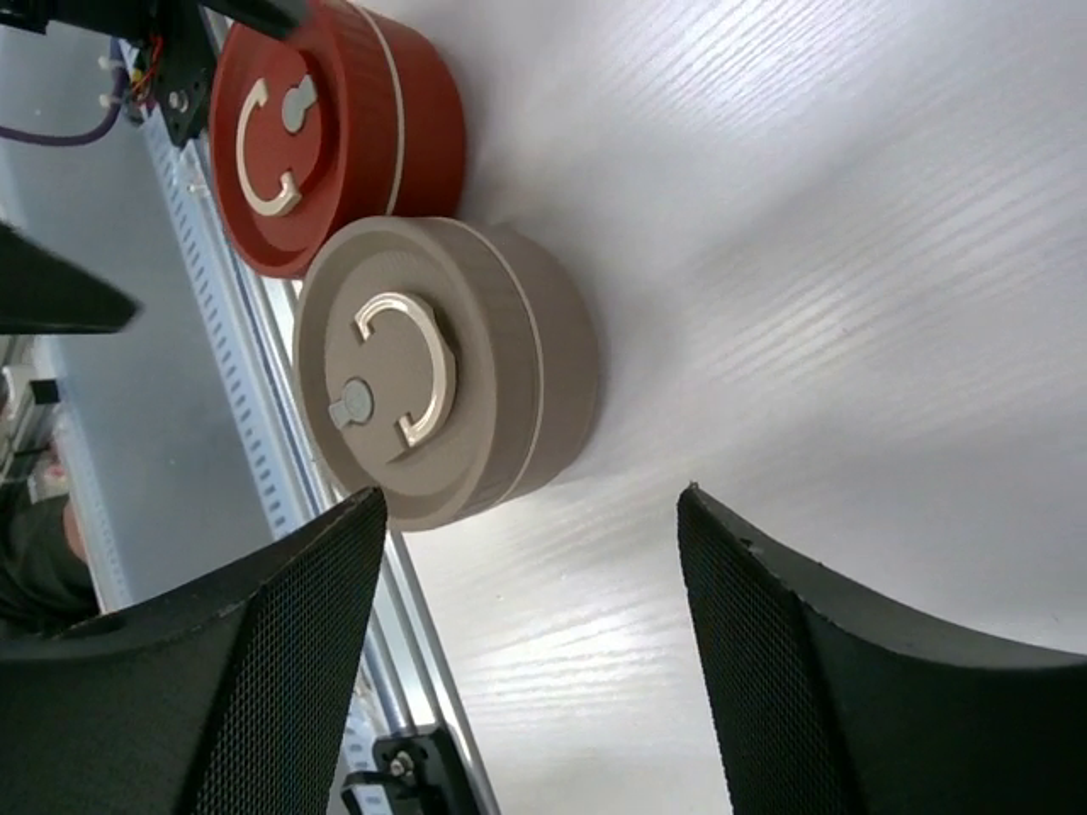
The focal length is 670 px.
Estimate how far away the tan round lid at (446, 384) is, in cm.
23.0
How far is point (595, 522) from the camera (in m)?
0.27
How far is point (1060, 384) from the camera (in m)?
0.16
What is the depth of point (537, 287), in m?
0.23
